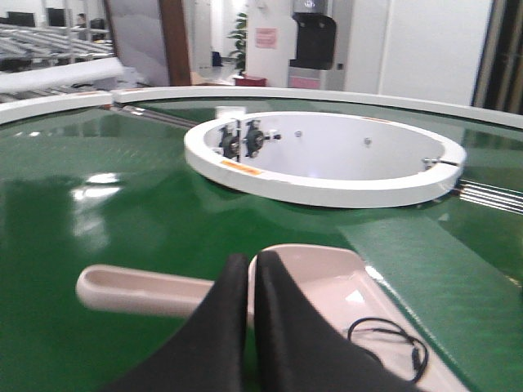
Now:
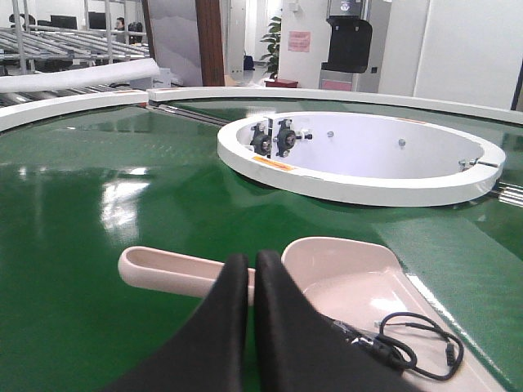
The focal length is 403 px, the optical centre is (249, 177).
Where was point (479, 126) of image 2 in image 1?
[441, 123]
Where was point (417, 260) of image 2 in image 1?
[384, 262]
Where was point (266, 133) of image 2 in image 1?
[235, 134]
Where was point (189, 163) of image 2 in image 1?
[156, 168]
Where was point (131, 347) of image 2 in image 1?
[96, 370]
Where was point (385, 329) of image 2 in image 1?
[352, 335]
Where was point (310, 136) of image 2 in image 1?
[279, 136]
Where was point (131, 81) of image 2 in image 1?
[94, 81]
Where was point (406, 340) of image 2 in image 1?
[373, 345]
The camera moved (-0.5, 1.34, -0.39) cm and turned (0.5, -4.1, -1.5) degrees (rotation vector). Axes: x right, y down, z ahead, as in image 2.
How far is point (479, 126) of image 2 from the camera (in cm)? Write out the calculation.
In image 1: (441, 123)
Lens distortion: small
Without the rotation = (441, 123) rotated by (-0.5, 4.1, 1.5) degrees = (479, 130)
Parallax in y = 130 - 126 = 4 px, too small to triangulate
Estimated depth: about 130.3 cm
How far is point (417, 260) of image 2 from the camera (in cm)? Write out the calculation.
In image 1: (384, 262)
Lens distortion: small
Without the rotation = (384, 262) rotated by (-0.5, 4.1, 1.5) degrees = (415, 272)
Parallax in y = 272 - 260 = 12 px
Pixels from centre = 272 - 177 = 95 px
Depth = (focal length * move down - pixels from centre * move ahead) / parallax = (403 * 1.34 - 95 * (-0.39)) / 12 = (540.02 - (-37.05)) / 12 = 577.07 / 12 = 48.1 cm
